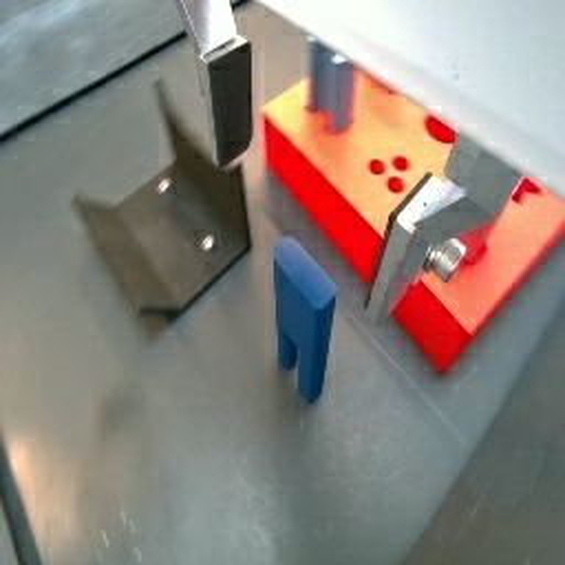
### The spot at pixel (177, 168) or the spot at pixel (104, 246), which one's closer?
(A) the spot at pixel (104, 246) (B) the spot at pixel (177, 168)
A

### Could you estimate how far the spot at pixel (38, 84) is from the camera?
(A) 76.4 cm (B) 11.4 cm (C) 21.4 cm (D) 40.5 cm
D

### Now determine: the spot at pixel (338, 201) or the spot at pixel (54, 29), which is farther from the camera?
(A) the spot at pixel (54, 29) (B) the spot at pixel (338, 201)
A

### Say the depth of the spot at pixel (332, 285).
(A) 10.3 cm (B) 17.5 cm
B

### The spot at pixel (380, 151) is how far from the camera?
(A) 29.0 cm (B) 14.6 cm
A

